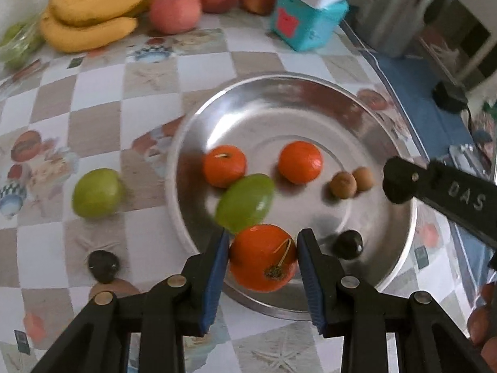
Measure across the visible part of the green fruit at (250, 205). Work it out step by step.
Actual size ≈ 3.6 cm
Endpoints: (227, 188), (265, 217)
Size in the image = √((265 - 227)² + (217 - 188)²) = 48 px
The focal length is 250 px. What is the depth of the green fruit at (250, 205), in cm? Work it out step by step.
Depth = focal length · actual size / size in the image = 250 · 3.6 / 48 = 18.8 cm
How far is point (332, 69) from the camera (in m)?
0.315
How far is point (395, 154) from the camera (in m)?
0.235
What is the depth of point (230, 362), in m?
0.152
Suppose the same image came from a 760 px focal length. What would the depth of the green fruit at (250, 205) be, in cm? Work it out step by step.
Depth = focal length · actual size / size in the image = 760 · 3.6 / 48 = 57.0 cm
